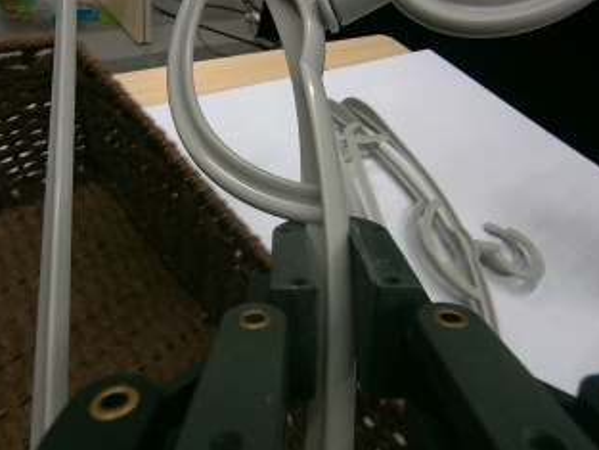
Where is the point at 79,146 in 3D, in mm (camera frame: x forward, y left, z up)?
(339, 182, 65)

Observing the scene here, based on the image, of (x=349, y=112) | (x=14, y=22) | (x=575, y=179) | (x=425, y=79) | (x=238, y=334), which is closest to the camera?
(x=238, y=334)

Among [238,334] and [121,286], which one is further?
[121,286]

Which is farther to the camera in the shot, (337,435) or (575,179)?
(575,179)

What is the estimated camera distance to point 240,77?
1.840 feet

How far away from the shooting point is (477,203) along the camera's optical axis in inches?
19.16

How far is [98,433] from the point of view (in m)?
0.050

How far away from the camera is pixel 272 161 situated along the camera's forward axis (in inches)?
17.29

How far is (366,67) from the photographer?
0.637m

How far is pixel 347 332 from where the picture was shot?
9.3 centimetres

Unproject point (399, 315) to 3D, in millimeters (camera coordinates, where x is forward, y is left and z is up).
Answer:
(77, -18, -17)

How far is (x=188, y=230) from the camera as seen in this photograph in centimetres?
25.7

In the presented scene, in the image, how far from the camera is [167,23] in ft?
6.189

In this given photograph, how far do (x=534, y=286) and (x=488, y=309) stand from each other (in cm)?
8.9

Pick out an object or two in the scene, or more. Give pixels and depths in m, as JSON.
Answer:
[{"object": "bar", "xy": [328, 282], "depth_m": 0.096}]

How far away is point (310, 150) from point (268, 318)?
68 millimetres

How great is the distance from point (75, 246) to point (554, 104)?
3.552 feet

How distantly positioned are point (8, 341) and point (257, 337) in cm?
26.0
